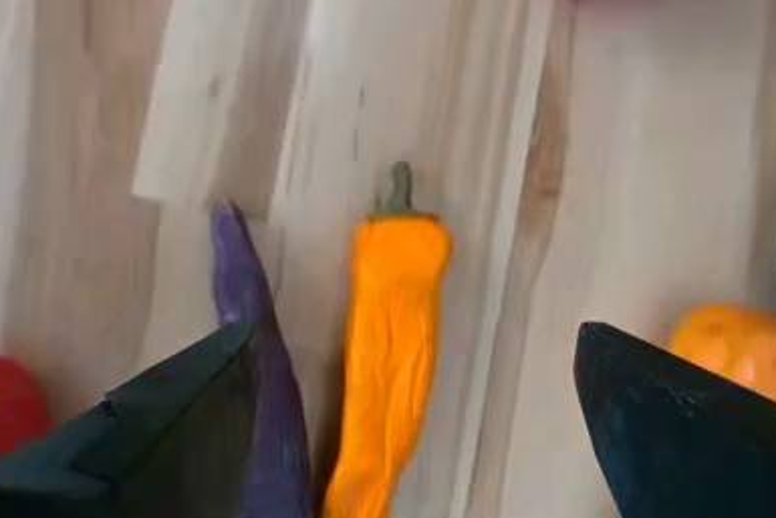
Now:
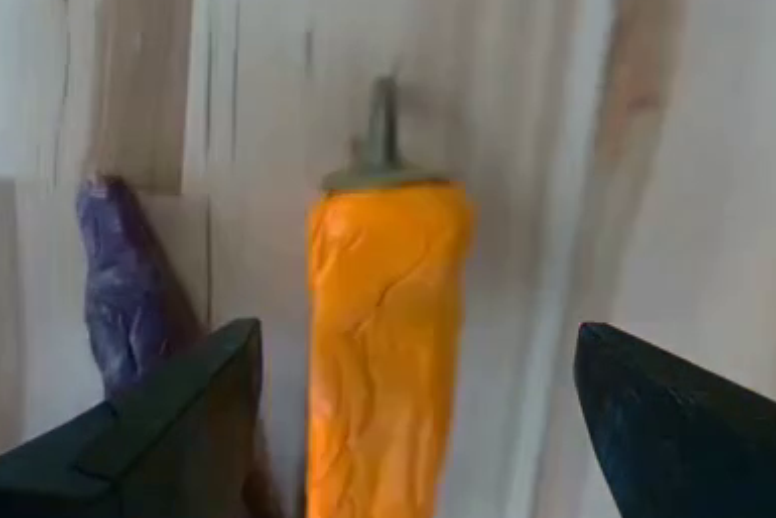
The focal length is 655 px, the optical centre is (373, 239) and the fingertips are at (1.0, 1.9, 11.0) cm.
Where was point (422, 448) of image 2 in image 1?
[419, 378]
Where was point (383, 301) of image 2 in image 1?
[401, 284]
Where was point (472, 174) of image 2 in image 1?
[448, 225]
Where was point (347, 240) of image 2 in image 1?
[380, 248]
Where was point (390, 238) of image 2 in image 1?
[406, 248]
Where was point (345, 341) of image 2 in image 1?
[378, 307]
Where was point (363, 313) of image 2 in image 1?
[389, 290]
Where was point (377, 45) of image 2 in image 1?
[397, 143]
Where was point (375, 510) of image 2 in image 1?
[392, 415]
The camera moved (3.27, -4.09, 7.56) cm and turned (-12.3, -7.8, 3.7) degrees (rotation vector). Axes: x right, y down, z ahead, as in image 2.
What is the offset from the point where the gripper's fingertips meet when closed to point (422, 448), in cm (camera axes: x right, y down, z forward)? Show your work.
Same point in image 1: (419, 378)
Lens distortion: small
Corrected for the turn = (419, 378) rotated by (12.3, 7.8, -3.7) degrees = (513, 230)
Parallax in y = 230 − 448 = -218 px
Pixels from centre = 230 − 239 = -9 px
Depth = (focal length × move down − pixels from centre × move ahead) / parallax = (655 × (-4.09) − (-9) × 7.56) / (-218) = (-2678.95 − (-68.04)) / (-218) = -2610.91 / (-218) = 12.0 cm
Right of the camera = (x − centre x) × depth / focal length = (422 − 373) × 12.0 / 655 = 0.9 cm
Down from the camera = (y − centre y) × depth / focal length = (448 − 239) × 12.0 / 655 = 3.8 cm
Offset = (right, down, depth) − fingertips = (0.9, 3.8, 12.0) − (1.0, 1.9, 11.0) = (-0.1, 1.9, 1.0) cm
Between the fingers? no
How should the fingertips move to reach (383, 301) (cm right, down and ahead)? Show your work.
Same point in image 1: (401, 284)
Lens distortion: small
Corrected for the turn = (401, 284) rotated by (12.3, 7.8, -3.7) degrees = (491, 137)
Parallax in y = 137 − 301 = -164 px
Pixels from centre = 137 − 239 = -102 px
Depth = (focal length × move down − pixels from centre × move ahead) / parallax = (655 × (-4.09) − (-102) × 7.56) / (-164) = (-2678.95 − (-771.12)) / (-164) = -1907.83 / (-164) = 11.6 cm
Right of the camera = (x − centre x) × depth / focal length = (383 − 373) × 11.6 / 655 = 0.2 cm
Down from the camera = (y − centre y) × depth / focal length = (301 − 239) × 11.6 / 655 = 1.1 cm
Offset = (right, down, depth) − fingertips = (0.2, 1.1, 11.6) − (1.0, 1.9, 11.0) = (-0.8, -0.8, 0.6) cm
Between the fingers? maybe
